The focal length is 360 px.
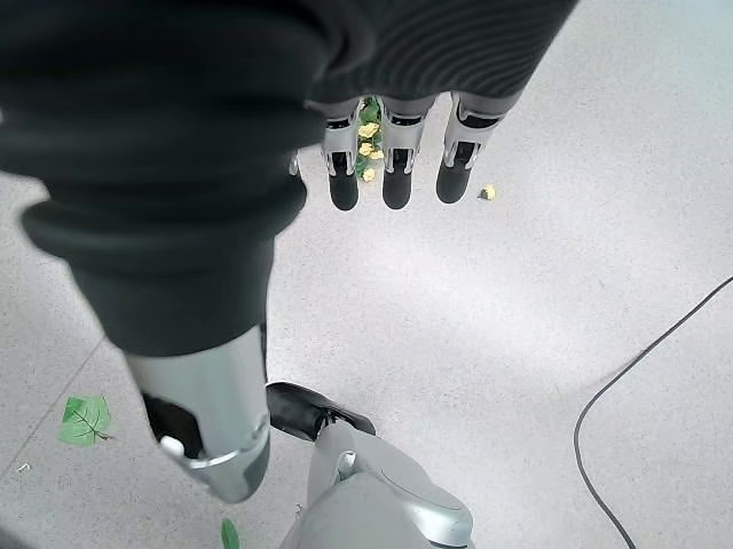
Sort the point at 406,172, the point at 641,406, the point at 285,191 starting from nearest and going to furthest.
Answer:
the point at 285,191 < the point at 406,172 < the point at 641,406

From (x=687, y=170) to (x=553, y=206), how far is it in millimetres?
290

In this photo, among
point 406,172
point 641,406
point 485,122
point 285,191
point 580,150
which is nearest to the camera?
point 285,191

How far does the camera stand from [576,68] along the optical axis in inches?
28.57

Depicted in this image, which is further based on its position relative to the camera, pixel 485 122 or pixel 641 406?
pixel 641 406

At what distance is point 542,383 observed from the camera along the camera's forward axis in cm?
58.9

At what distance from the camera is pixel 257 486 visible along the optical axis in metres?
0.103

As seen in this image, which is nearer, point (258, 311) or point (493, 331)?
point (258, 311)

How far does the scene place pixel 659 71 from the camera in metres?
0.736

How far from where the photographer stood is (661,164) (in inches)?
27.06

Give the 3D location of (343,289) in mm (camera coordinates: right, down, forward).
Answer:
(-10, -4, 608)

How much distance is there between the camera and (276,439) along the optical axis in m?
0.548

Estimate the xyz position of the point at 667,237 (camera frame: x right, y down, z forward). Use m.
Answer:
(0.577, -0.100, 0.655)

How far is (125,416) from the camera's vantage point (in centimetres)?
54.8

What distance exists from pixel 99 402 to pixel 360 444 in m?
0.444

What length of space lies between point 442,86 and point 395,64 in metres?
0.017

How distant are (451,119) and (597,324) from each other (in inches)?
24.51

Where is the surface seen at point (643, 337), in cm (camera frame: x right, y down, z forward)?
(49.9, 7.8, 61.3)

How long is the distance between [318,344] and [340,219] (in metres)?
0.224

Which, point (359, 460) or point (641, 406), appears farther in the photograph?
point (641, 406)

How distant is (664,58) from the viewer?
744 mm

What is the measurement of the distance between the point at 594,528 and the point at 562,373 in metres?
0.233

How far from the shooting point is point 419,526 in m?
0.257
